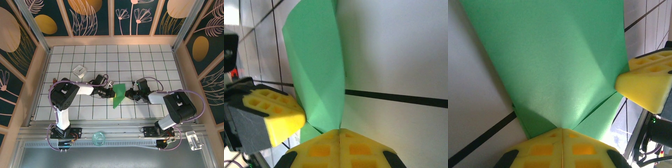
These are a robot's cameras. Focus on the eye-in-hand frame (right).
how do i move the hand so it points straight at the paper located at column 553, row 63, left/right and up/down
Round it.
0in to the left and 2in up

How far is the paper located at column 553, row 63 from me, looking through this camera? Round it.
3in

